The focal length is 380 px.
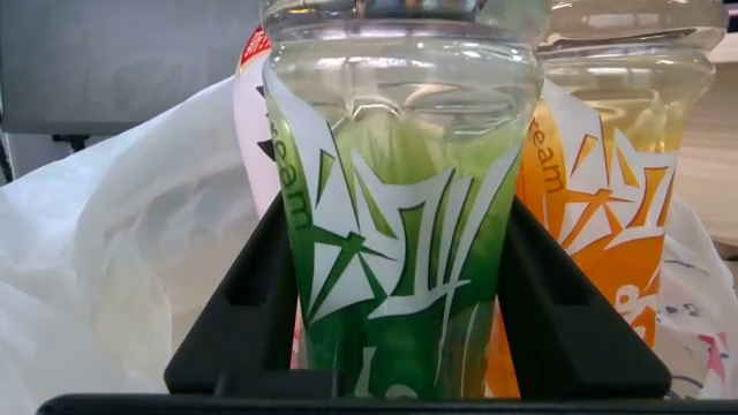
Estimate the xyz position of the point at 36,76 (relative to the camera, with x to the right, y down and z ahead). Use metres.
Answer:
(-0.465, -0.178, 0.523)

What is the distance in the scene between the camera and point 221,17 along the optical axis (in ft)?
1.462

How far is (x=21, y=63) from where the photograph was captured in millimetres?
525

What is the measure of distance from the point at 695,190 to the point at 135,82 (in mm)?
645

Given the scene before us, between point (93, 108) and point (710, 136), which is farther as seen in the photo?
point (93, 108)

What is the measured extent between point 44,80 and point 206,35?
10.56 inches

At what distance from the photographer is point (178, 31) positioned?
464 millimetres

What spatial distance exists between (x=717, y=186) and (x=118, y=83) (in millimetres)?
687

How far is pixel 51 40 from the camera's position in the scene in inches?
20.15

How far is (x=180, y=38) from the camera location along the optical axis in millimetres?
463

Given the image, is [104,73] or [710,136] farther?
[104,73]

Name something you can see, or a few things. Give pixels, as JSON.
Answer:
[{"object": "white shopping bag", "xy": [127, 265]}, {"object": "black cap", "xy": [424, 6]}, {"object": "green label", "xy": [398, 265]}]

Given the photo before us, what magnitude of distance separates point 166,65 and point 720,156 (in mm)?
604

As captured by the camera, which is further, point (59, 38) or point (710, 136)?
point (59, 38)

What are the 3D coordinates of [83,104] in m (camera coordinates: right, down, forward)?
(-0.391, -0.136, 0.512)

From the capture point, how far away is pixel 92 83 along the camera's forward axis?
505 mm

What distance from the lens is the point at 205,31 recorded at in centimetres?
45.3

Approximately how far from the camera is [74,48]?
0.506 metres
